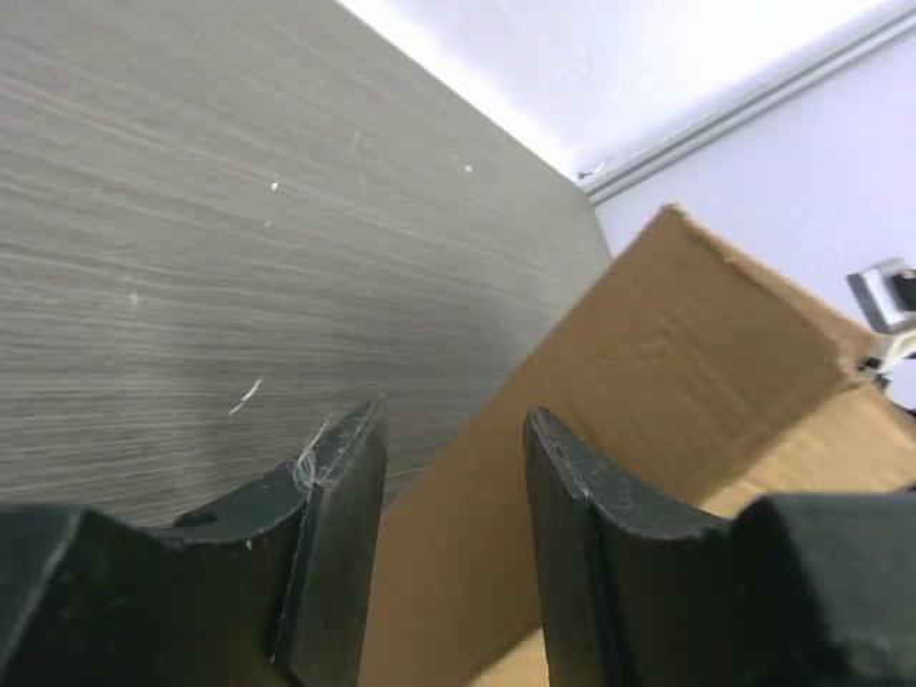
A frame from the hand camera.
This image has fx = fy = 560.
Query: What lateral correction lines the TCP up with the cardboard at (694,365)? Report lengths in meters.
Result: 0.056 metres right
